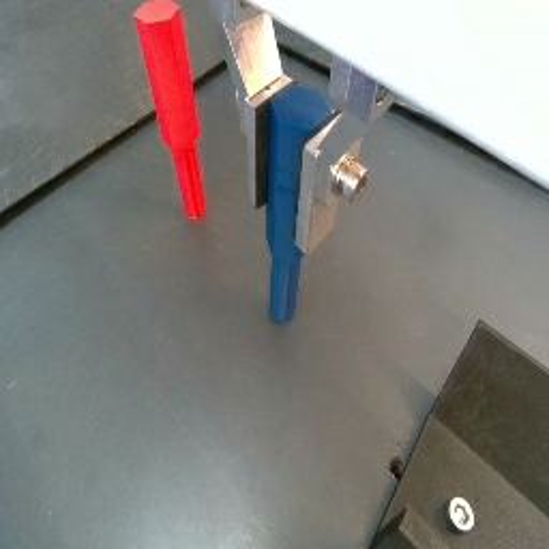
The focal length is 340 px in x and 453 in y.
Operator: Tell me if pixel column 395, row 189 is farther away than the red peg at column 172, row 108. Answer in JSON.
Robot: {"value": true}
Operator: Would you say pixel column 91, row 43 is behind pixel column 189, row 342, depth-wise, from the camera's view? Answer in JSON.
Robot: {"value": true}
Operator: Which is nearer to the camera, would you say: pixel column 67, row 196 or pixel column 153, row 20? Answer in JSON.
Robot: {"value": "pixel column 153, row 20"}
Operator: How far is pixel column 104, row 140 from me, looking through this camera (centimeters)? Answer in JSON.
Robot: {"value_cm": 27.0}
